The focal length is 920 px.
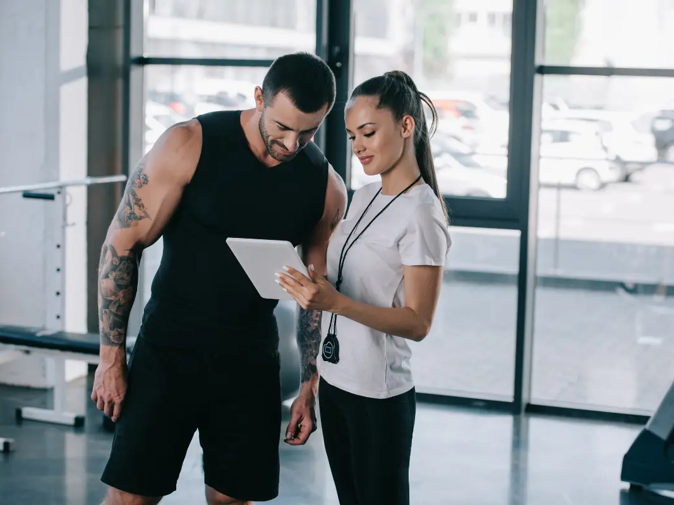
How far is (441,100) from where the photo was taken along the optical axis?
14.8 ft

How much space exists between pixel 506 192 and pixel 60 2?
92.3 inches

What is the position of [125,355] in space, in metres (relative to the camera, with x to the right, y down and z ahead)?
(-0.49, 0.24, 2.13)

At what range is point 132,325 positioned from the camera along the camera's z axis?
500cm

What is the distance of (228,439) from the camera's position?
218 centimetres

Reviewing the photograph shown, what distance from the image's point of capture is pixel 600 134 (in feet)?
14.3

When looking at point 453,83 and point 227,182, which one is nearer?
point 227,182

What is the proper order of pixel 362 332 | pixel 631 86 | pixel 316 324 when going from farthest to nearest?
1. pixel 631 86
2. pixel 316 324
3. pixel 362 332

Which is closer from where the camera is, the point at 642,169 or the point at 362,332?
the point at 362,332

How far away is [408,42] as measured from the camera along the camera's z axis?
451cm

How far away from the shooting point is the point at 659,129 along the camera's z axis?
4.25m

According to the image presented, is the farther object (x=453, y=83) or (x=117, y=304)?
(x=453, y=83)

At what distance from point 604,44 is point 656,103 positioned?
1.20ft

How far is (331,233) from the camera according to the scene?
90.9 inches

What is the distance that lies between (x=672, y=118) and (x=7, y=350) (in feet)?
10.3

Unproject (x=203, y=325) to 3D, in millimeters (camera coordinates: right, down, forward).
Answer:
(-310, 170, 2129)

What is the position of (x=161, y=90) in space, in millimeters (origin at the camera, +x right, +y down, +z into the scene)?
(-941, -868, 4893)

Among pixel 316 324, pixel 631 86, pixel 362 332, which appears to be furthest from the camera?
pixel 631 86

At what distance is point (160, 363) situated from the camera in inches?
83.6

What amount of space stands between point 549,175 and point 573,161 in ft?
0.43

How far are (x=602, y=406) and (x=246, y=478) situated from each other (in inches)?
109

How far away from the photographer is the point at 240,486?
7.20ft

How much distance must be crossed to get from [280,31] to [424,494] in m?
2.46
